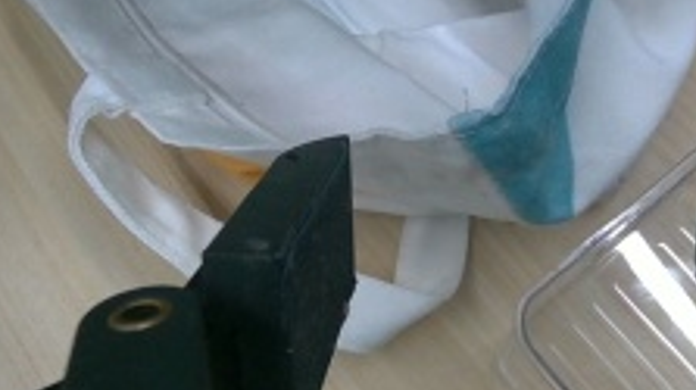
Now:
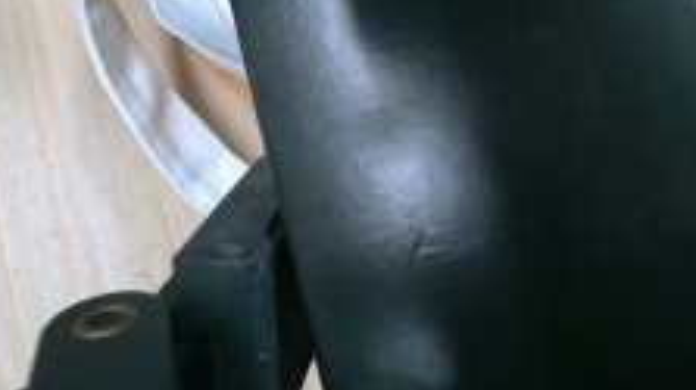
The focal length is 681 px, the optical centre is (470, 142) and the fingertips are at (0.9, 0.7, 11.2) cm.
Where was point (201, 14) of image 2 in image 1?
[202, 121]
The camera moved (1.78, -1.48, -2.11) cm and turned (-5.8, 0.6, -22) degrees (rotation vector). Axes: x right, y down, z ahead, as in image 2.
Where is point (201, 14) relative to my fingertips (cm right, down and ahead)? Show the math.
Match in image 1: (202, 121)
Lens distortion: small
With the camera's turn undone = (202, 121) rotated by (5.8, -0.6, 22) degrees = (231, -50)
Disparity in y = -50 − 14 = -64 px
Pixels from centre = -50 − 142 = -192 px
Depth = (focal length × move down − pixels from centre × move ahead) / disparity = (681 × (-1.48) − (-192) × (-2.11)) / (-64) = (-1007.88 − 405.12) / (-64) = -1413 / (-64) = 22.1 cm
Right of the camera = (x − centre x) × depth / focal length = (201 − 470) × 22.1 / 681 = -8.7 cm
Down from the camera = (y − centre y) × depth / focal length = (14 − 142) × 22.1 / 681 = -4.2 cm
From the fingertips = (right, down, depth) − fingertips = (-8.7, -4.2, 22.1) − (0.9, 0.7, 11.2) = (-9.6, -4.9, 10.9) cm
Between the fingers? no
